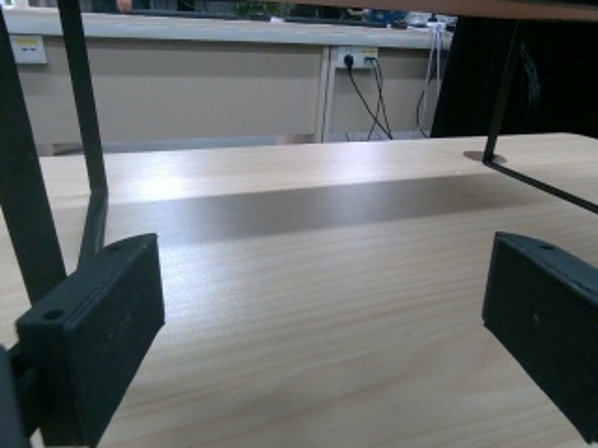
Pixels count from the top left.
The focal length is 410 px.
closest to lens, the spot at x=357, y=392 or the spot at x=251, y=258: spot at x=357, y=392
est. distance the spot at x=595, y=206 to the spot at x=142, y=75 (cm): 118.0
estimated 3D distance, the spot at x=357, y=392 to the spot at x=251, y=258 (cm): 8.6
the spot at x=142, y=75 compared to the spot at x=595, y=206, nearer: spot at x=595, y=206
